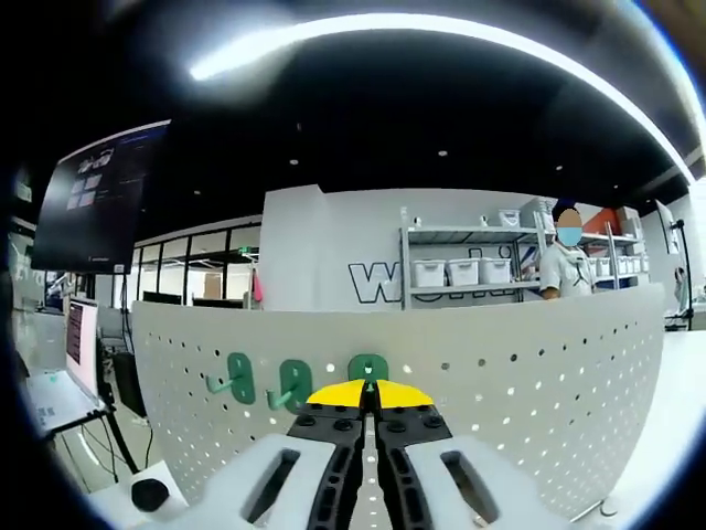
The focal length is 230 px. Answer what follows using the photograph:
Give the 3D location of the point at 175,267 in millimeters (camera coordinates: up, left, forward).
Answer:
(73, 3815, 3507)

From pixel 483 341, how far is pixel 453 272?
2.079 m

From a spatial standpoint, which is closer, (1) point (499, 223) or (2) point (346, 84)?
(2) point (346, 84)

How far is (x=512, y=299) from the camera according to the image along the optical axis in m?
2.542

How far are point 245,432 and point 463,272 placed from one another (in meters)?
2.168

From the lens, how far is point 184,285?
11.127 feet

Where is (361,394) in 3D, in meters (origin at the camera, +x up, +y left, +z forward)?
(-0.053, 0.002, 0.090)

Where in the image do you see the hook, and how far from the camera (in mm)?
(366, 368), 136 mm

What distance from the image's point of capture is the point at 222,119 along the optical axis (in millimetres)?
1642

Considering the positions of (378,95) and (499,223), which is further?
(499,223)

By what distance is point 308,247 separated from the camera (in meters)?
2.717

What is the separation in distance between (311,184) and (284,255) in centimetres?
99.7

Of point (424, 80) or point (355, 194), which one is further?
point (355, 194)

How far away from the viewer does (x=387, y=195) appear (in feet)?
9.262

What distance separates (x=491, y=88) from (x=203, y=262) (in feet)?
16.036

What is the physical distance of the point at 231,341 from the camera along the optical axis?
0.158 metres

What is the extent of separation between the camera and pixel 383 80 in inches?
57.79

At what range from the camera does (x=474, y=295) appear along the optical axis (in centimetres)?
256.4
